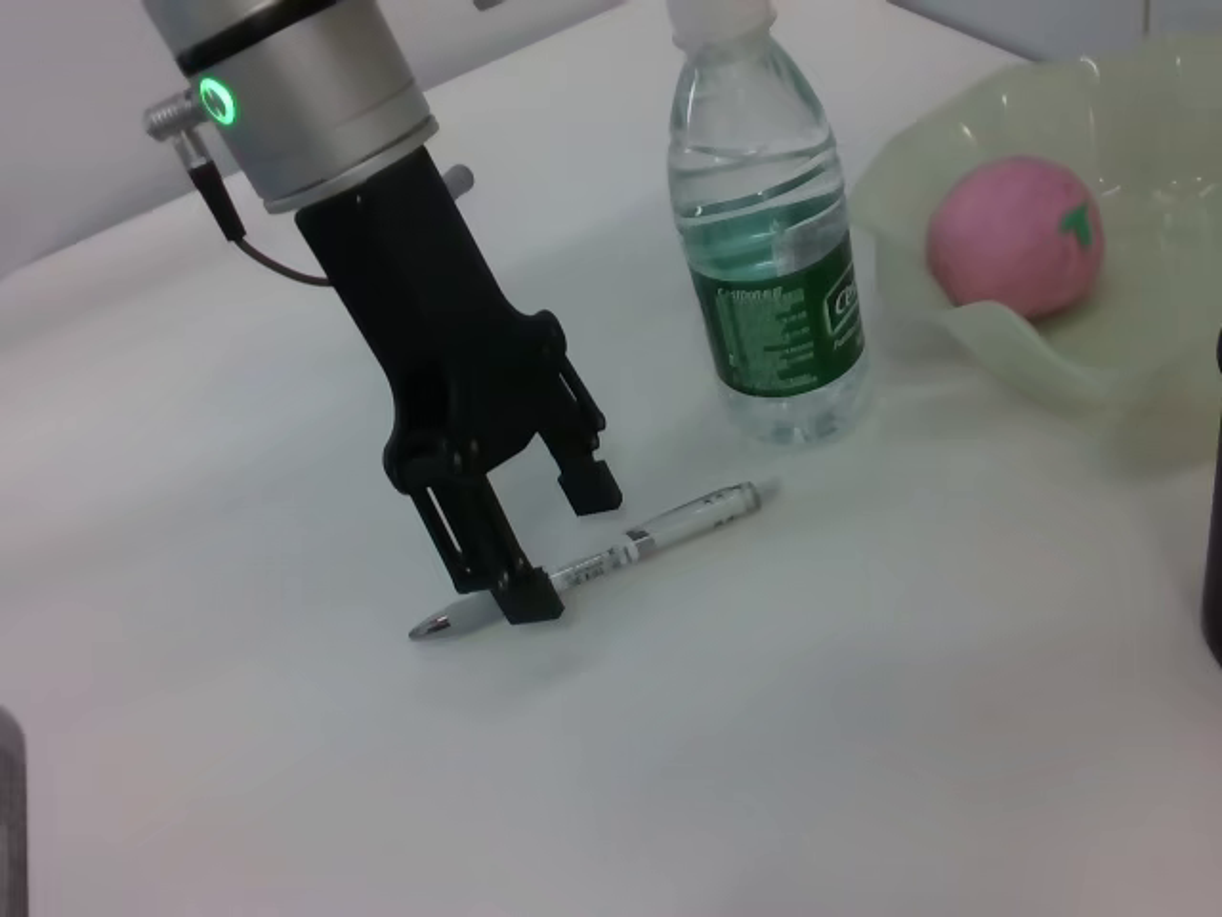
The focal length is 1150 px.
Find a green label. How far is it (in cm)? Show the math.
Location: (787, 335)
Endpoints: (710, 341), (857, 307)
Apparent size = √((857 − 710)² + (341 − 307)²) = 151 px
True size ≈ 5.5 cm
Distance = focal length × true size / apparent size = 1150 × 5.5 / 151 = 41.9 cm
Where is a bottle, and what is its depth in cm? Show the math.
Location: (757, 180)
Endpoints: (677, 229), (846, 207)
Apparent size = √((846 − 677)² + (229 − 207)²) = 170 px
True size ≈ 5.9 cm
Distance = focal length × true size / apparent size = 1150 × 5.9 / 170 = 39.9 cm
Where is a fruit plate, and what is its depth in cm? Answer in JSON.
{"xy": [1131, 123], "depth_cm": 50.7}
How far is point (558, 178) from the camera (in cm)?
68.2
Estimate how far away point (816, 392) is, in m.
0.44
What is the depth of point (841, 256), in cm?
41.1
